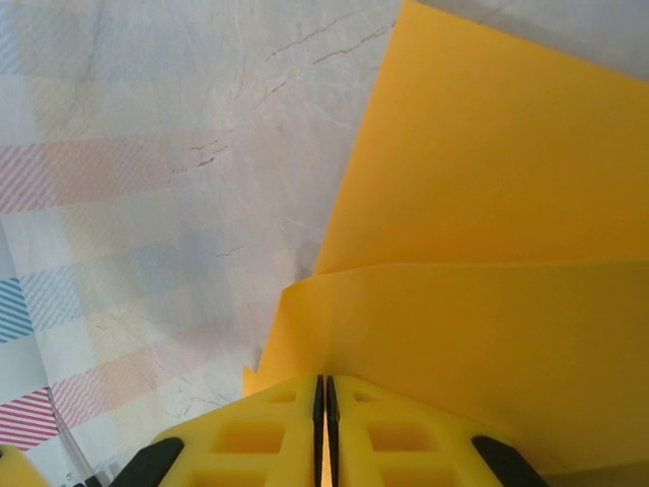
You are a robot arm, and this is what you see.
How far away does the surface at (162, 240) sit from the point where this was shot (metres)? ~0.148 metres
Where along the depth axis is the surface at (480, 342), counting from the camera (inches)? ~2.5 inches
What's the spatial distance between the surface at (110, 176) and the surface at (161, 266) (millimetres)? ~51 millimetres
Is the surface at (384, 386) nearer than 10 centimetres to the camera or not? Yes
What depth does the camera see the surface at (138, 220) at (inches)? ~6.3 inches
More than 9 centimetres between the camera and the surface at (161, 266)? Yes
